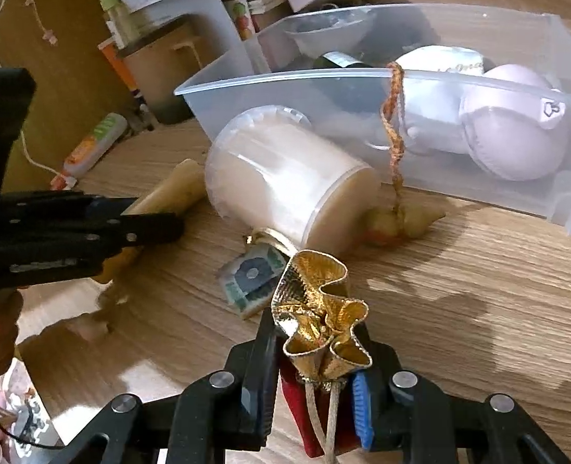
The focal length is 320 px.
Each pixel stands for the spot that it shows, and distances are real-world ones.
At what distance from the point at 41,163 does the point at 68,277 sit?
0.34m

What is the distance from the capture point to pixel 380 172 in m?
0.18

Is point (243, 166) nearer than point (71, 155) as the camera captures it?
Yes

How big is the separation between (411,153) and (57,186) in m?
0.42

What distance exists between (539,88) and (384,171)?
0.325 ft

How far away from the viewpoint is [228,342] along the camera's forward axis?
14.7cm

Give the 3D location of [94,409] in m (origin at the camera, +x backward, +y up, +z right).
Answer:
(-0.141, -0.100, -0.113)

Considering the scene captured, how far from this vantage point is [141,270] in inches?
7.99

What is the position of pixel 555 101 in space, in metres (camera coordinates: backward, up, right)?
(-0.082, 0.051, 0.100)

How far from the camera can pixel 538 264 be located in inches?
4.59

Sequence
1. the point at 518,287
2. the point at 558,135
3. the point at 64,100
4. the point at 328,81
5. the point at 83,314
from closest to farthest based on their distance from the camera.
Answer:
the point at 558,135 → the point at 518,287 → the point at 328,81 → the point at 83,314 → the point at 64,100

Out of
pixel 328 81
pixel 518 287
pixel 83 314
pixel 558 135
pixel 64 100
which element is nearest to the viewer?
pixel 558 135

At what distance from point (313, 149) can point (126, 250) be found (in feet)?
0.46

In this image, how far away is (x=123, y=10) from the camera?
0.30 metres

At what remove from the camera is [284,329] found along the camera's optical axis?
93 millimetres

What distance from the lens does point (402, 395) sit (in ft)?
0.23

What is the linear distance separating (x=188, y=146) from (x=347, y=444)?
285 mm

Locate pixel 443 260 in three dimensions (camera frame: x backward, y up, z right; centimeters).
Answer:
(-13.8, -1.3, 7.4)

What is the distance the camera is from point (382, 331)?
0.13 metres

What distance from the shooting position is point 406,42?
0.23 metres

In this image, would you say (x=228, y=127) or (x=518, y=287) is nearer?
(x=518, y=287)

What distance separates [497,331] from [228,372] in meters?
0.11
